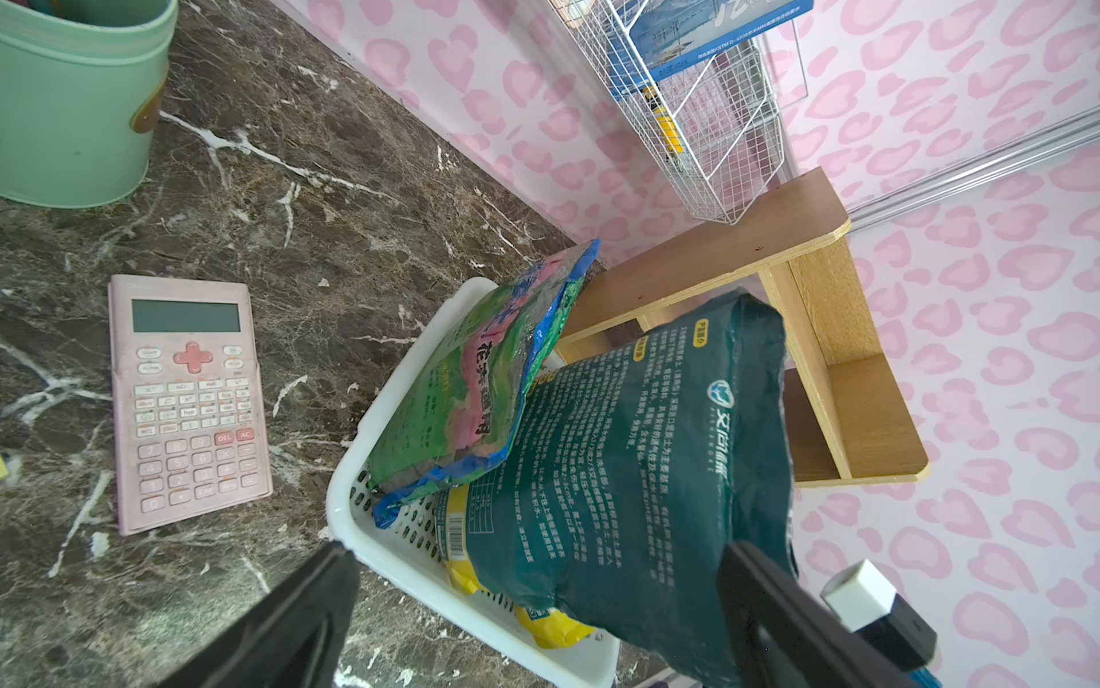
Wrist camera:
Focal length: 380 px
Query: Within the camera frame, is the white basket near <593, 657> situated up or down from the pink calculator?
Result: down
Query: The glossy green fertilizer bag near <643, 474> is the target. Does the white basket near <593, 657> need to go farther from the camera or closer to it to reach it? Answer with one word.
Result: closer
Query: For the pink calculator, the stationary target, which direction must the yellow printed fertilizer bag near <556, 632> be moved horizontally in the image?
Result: left
